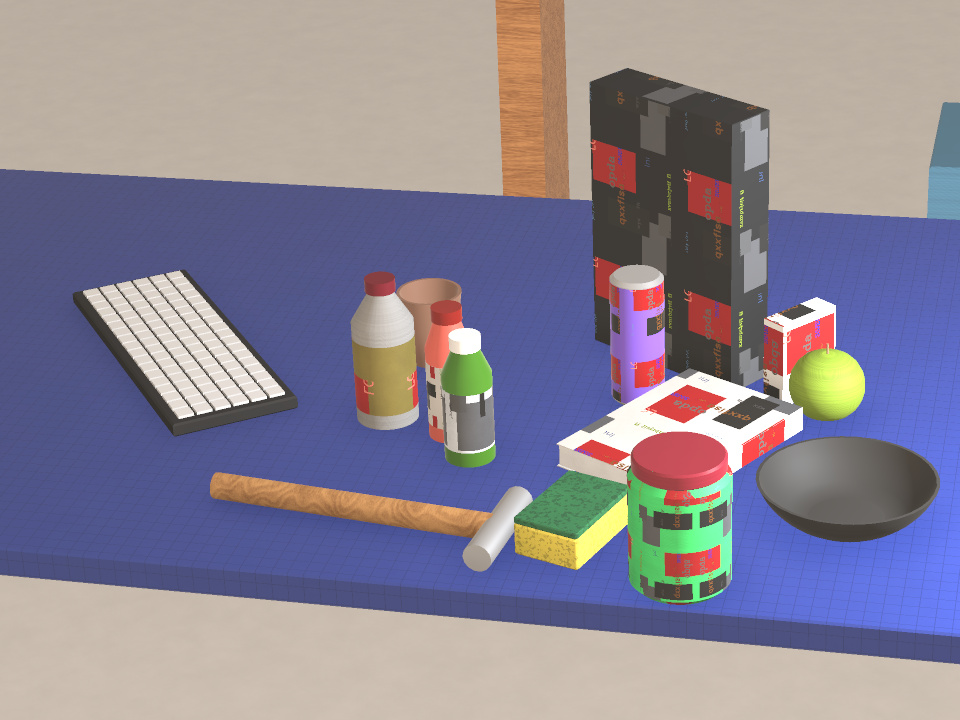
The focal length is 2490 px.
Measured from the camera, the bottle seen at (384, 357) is 2.40 m away.
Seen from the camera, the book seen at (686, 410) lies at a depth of 2.40 m.
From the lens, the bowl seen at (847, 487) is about 2.28 m away.
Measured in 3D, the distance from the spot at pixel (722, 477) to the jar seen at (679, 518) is 0.05 m.
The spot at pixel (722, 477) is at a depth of 2.09 m.
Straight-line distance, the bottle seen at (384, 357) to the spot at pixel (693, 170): 0.35 m.
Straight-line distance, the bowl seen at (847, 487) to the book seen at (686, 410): 0.19 m.
